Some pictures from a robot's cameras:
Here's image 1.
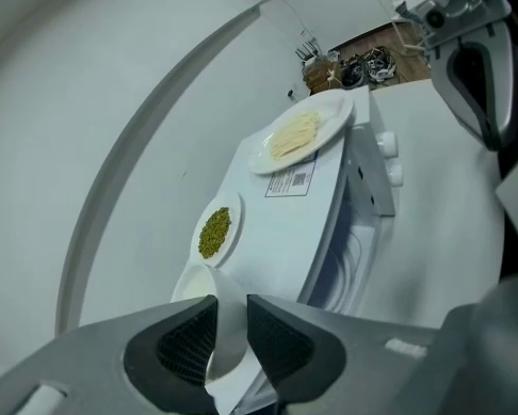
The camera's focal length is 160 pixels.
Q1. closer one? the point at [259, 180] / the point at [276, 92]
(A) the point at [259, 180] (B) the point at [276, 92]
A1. (A)

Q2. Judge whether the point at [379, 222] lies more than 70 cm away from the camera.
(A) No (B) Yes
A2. (A)

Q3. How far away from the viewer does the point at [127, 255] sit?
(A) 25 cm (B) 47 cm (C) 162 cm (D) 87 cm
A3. (D)

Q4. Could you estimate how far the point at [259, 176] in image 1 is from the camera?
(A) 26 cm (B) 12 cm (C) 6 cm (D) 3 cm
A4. (A)

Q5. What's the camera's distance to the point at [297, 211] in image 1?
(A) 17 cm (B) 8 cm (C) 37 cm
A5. (A)

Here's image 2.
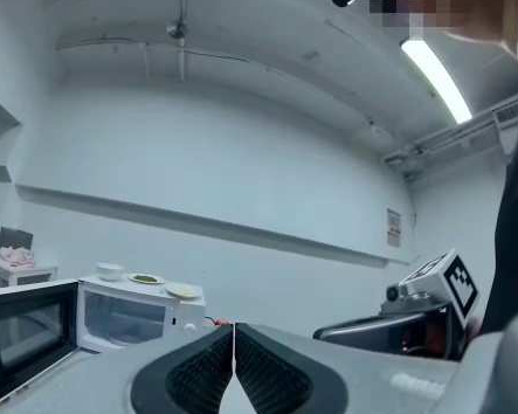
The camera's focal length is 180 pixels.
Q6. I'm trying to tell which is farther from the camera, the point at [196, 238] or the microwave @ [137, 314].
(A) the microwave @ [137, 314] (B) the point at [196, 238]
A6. (B)

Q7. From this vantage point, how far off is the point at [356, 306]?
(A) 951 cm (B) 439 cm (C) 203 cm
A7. (C)

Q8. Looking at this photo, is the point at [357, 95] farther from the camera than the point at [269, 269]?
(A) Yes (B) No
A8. (A)

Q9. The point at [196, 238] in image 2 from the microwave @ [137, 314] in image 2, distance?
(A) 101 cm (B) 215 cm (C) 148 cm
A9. (A)

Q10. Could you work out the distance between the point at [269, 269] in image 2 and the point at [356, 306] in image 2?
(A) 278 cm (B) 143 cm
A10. (B)

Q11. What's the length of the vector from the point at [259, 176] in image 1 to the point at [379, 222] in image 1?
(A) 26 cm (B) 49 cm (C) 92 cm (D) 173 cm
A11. (A)

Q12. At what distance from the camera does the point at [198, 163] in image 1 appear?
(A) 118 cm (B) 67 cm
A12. (A)

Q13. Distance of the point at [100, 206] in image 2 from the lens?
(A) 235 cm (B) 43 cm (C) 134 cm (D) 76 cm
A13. (C)

